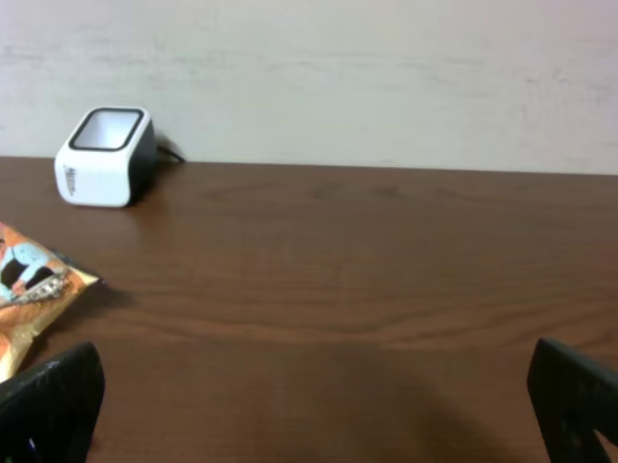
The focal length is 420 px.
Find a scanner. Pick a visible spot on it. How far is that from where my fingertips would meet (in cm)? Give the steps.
Where the fingertips would meet: pixel (309, 383), depth ≈ 9.5 cm
Scanner: pixel (103, 157), depth ≈ 46.2 cm
Ahead = object depth - fingertip depth = 46.2 - 9.5 = 36.7 cm
Right of the fingertips ≈ -22.9 cm
Down from the fingertips ≈ -11.5 cm
Total distance = √(ahead² + right² + down²) = √(36.7² + (-22.9)² + (-11.5)²) = 44.8 cm
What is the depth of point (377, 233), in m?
0.449
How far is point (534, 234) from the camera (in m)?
0.452
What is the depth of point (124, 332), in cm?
31.8
